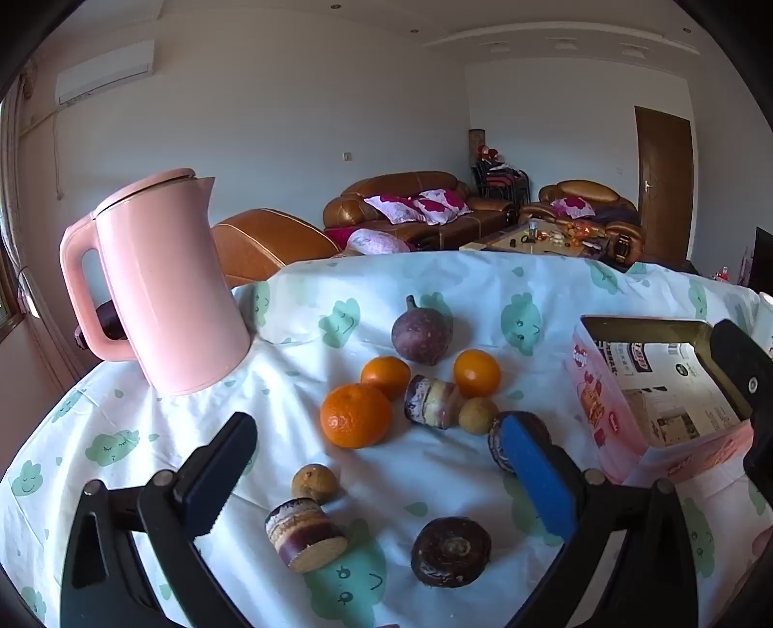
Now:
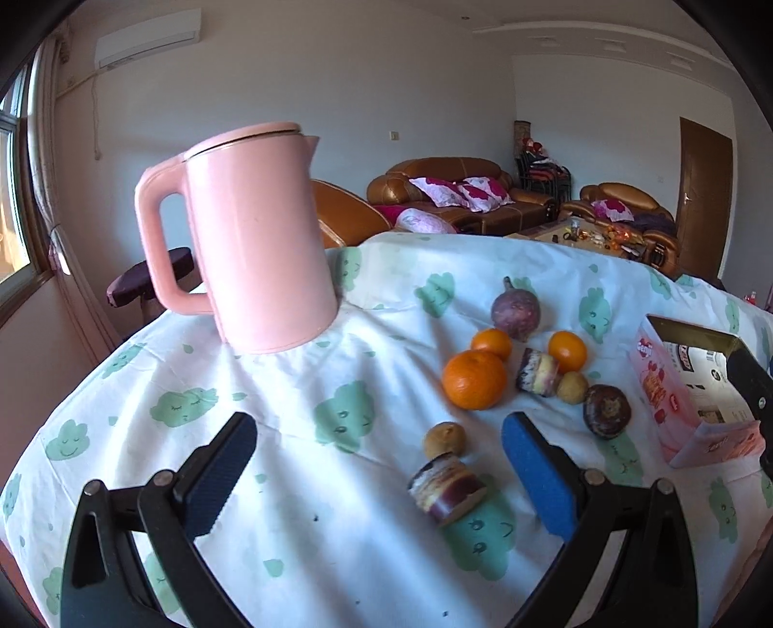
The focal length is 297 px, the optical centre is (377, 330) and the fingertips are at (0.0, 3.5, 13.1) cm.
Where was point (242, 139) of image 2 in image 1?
[138, 193]
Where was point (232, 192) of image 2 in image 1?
[131, 247]
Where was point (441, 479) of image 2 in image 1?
[284, 526]
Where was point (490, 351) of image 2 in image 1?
[375, 383]
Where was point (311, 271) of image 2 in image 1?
[216, 313]
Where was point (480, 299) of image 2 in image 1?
[385, 322]
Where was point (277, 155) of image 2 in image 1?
[170, 205]
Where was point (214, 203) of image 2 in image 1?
[118, 258]
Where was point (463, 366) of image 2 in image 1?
[334, 403]
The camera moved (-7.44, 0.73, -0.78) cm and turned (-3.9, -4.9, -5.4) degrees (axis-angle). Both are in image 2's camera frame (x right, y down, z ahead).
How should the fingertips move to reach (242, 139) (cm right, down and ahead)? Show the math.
Same point in image 1: (138, 193)
Lens distortion: too large to triangulate
Estimated depth ≈ 18.5 cm
Right of the camera ≈ -11.0 cm
Down from the camera ≈ -15.5 cm
From the fingertips = (right, down, depth) - fingertips = (-11.0, -15.5, 18.5) - (0.0, 3.5, 13.1) = (-11.0, -19.0, 5.4) cm
If I closed now, would that point be between the fingertips? no
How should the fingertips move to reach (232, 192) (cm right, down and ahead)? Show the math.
Same point in image 1: (131, 247)
Lens distortion: too large to triangulate
Estimated depth ≈ 20.6 cm
Right of the camera ≈ -12.2 cm
Down from the camera ≈ -11.5 cm
From the fingertips = (right, down, depth) - fingertips = (-12.2, -11.5, 20.6) - (0.0, 3.5, 13.1) = (-12.2, -15.0, 7.5) cm
If I closed now, would that point be between the fingertips? no
